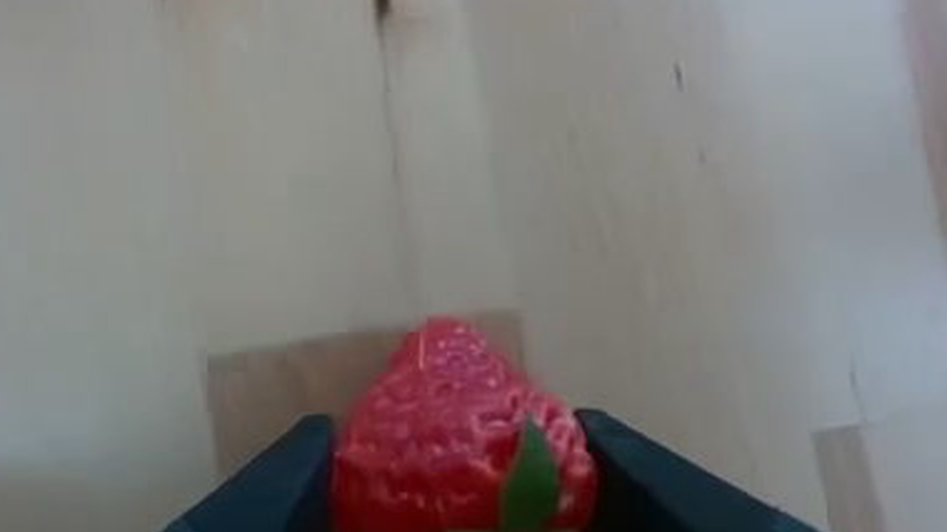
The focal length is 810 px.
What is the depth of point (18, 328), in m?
0.110
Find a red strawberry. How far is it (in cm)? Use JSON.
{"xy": [426, 450], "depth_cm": 8.9}
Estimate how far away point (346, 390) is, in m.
0.116
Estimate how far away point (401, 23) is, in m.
0.124
